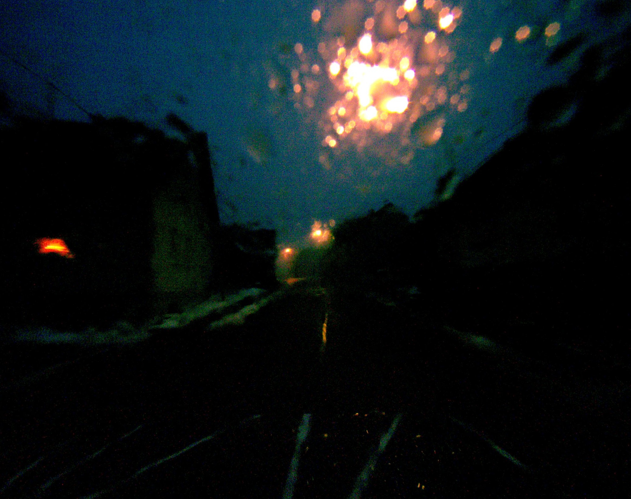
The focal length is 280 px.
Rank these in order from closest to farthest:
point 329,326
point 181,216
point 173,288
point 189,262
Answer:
point 329,326
point 173,288
point 181,216
point 189,262

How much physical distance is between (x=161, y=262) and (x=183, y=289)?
9.27 feet

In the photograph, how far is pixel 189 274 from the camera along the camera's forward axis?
13150mm

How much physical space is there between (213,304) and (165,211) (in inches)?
217

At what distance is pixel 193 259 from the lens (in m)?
14.0

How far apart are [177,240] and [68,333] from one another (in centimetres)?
503

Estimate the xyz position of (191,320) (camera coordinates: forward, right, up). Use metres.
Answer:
(9.49, -4.44, -2.51)

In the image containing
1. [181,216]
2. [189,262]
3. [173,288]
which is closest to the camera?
[173,288]

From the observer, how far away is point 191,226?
1364 centimetres

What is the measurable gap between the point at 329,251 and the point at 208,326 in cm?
4315

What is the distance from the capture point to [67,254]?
825cm

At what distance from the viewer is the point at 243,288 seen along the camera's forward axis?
20.5 m

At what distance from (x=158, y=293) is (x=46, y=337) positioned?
325 centimetres

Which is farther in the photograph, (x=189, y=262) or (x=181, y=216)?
(x=189, y=262)

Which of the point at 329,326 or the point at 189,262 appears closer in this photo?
the point at 329,326

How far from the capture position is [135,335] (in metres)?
7.50

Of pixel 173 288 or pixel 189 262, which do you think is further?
pixel 189 262

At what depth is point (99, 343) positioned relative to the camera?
6142 millimetres

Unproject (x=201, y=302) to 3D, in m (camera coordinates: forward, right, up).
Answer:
(14.59, -6.21, -2.90)

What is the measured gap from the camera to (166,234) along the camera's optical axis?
10.2 m

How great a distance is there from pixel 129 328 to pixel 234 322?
304 centimetres

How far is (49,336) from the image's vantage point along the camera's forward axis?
20.6ft

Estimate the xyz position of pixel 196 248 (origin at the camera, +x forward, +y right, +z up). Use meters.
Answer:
(14.53, -6.38, 0.04)
